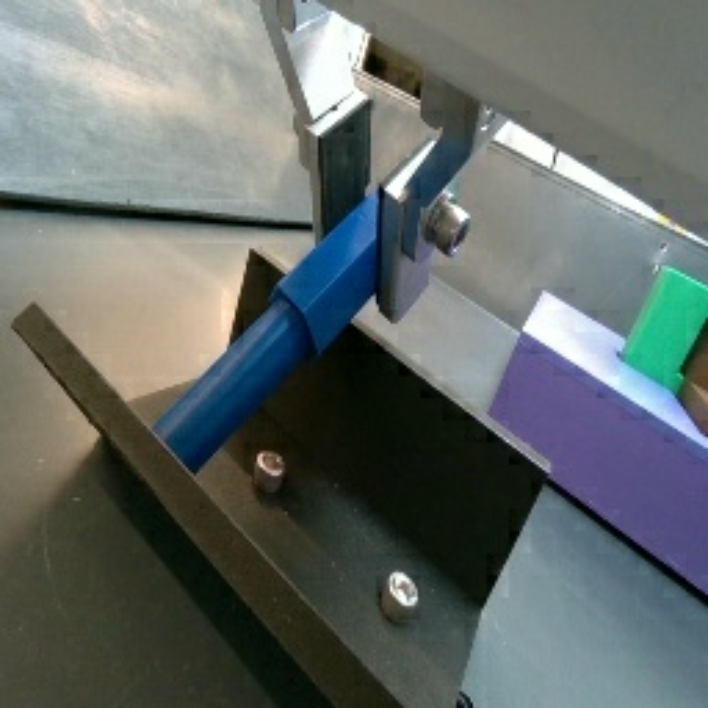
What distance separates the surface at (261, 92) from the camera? 44.7cm.
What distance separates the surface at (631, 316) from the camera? 47.7cm.
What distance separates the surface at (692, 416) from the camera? 24.6cm.
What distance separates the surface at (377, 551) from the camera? 13.9cm.
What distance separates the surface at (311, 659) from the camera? 6.9cm.
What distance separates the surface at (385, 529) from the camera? 14.8cm.
